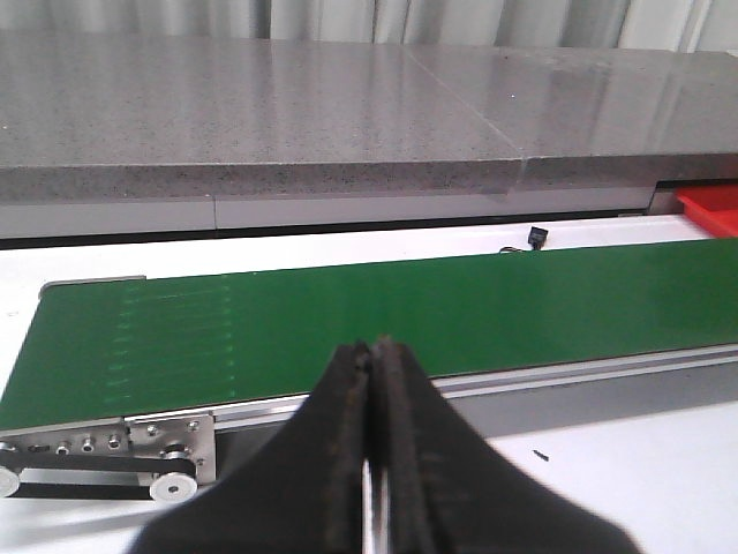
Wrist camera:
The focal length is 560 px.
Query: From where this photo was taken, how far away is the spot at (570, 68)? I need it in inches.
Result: Approximately 44.5 in.
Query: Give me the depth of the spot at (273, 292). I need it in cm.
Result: 47.2 cm from the camera.
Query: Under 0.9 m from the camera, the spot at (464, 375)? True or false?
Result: True.
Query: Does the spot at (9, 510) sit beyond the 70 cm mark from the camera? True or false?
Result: False.
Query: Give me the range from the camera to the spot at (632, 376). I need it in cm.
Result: Maybe 51.4 cm.
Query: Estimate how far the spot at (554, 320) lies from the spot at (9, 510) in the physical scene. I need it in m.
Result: It's about 0.409 m.
